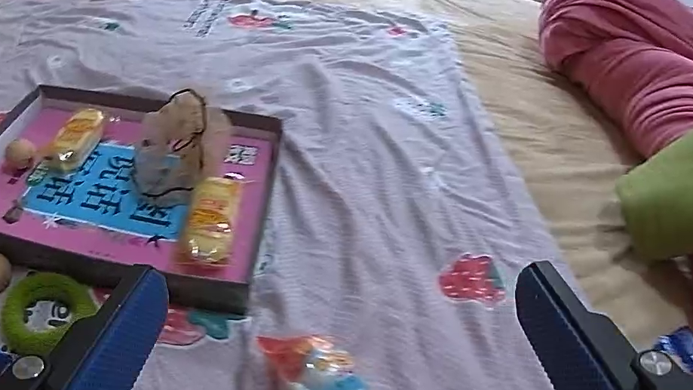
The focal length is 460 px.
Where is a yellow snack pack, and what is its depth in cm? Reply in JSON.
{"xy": [208, 231], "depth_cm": 33.6}
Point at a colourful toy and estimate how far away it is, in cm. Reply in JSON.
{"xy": [321, 388], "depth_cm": 22.9}
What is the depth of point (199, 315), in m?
0.306
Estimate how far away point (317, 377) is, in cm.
23.4
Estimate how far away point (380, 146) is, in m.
0.522
